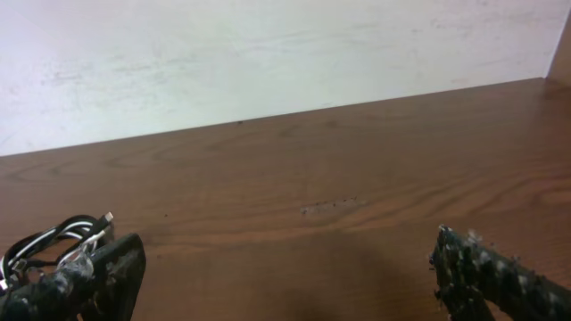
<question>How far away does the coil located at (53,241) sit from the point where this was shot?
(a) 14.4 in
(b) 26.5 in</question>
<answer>a</answer>
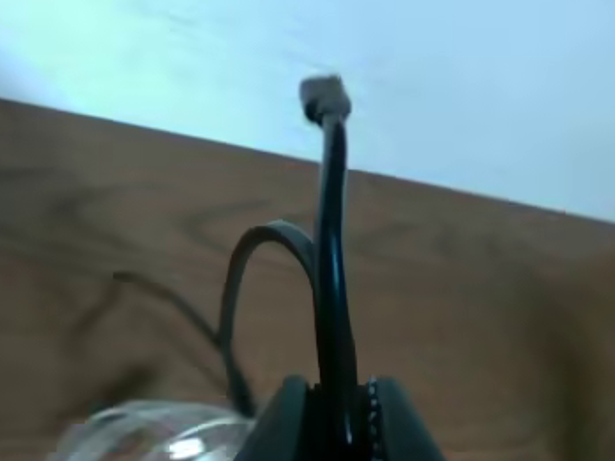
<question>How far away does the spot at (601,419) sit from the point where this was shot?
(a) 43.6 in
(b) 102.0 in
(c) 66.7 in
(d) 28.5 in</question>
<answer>d</answer>
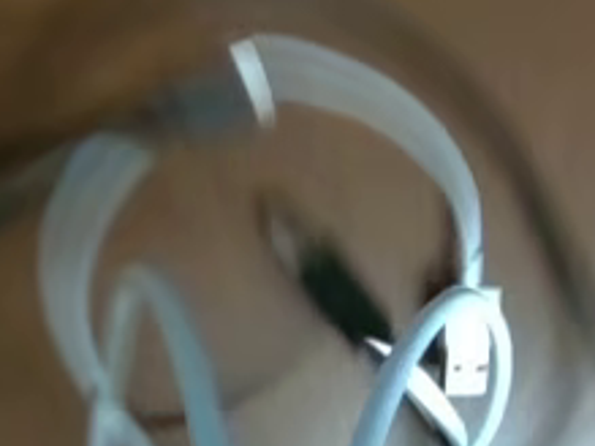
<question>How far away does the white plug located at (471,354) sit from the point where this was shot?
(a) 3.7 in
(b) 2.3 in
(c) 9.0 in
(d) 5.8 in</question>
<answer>c</answer>
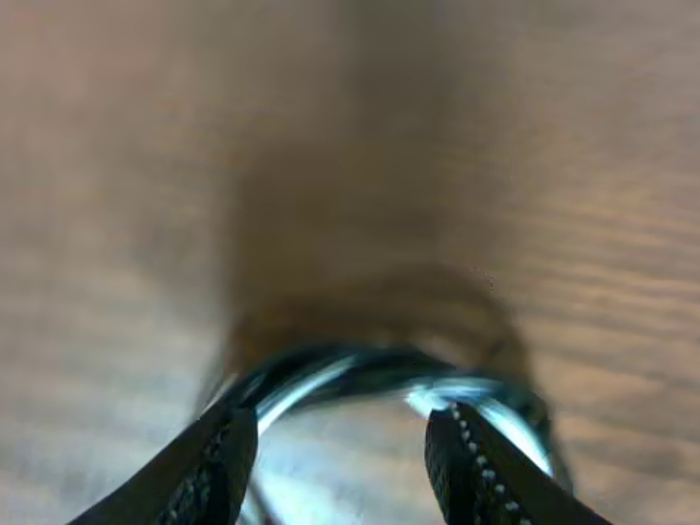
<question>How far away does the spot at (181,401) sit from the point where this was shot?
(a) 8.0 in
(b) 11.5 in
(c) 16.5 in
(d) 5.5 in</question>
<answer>d</answer>
